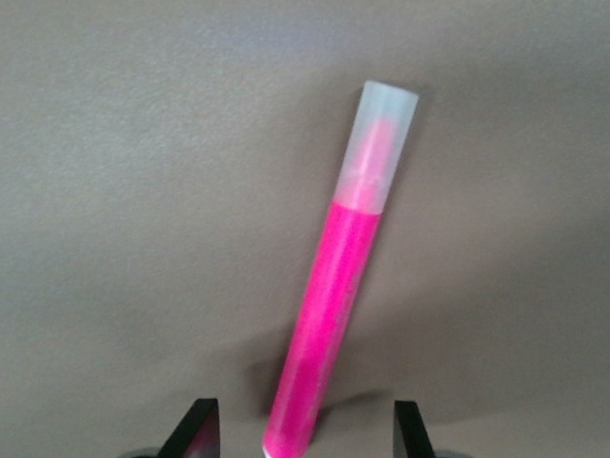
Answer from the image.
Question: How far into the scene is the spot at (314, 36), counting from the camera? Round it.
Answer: 14 cm

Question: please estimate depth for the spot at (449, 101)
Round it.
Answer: 14 cm

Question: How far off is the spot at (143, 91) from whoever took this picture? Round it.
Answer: 15 cm

